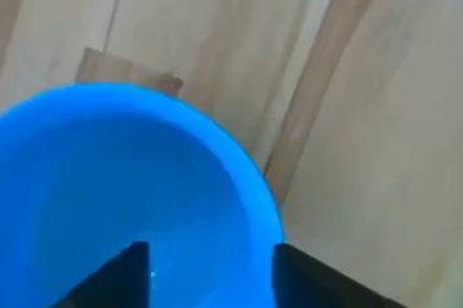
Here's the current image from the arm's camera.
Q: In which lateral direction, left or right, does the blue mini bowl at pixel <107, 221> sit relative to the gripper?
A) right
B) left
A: B
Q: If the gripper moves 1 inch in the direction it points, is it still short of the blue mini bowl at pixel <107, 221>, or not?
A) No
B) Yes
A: B
